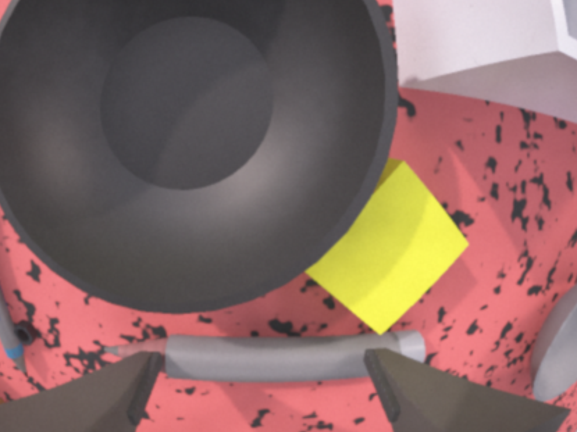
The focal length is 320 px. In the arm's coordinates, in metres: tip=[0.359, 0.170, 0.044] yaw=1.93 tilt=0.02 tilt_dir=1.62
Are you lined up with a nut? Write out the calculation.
Nut: at (22, 335)
Going straight down, the gripper lands at: (262, 355)
Error right in the image ≈ -0.103 m
Error up in the image ≈ -0.007 m (measured in the arm's xy plane; from this camera angle, the point appears above the landing spot)
Image right, in the arm's axes = (cos(yaw), sin(yaw)) = (cos(1.93), sin(1.93)) = (-0.352, 0.936)
Image up, in the arm's axes = (-sin(yaw), cos(yaw)) = (-0.936, -0.352)
Move = error right * image right + error up * image up = -0.103 * (-0.352, 0.936) + (-0.007) * (-0.936, -0.352) = (0.043, -0.094) m
New position = tip + move = (0.359, 0.170) + (0.043, -0.094) = (0.402, 0.076) m
Length of the move = sqrt(0.043^2 + (-0.094)^2) = 0.103 m
Lined up (within 0.02 m)? 0.103 >= 0.02, so no
